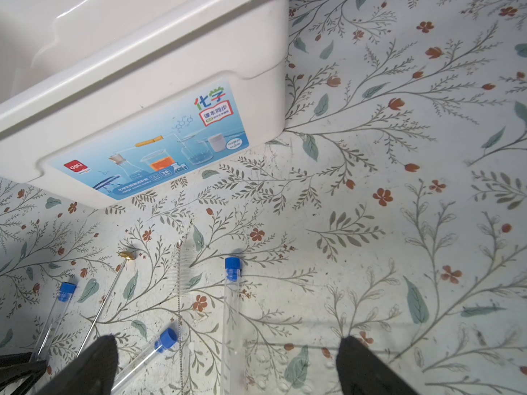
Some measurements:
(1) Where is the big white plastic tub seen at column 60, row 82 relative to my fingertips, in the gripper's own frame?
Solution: 102 mm to the left, 87 mm up and 110 mm forward.
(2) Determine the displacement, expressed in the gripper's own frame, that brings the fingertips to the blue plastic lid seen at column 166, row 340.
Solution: 58 mm to the left, 127 mm down and 99 mm forward.
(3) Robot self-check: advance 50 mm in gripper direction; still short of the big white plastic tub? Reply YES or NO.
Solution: YES.
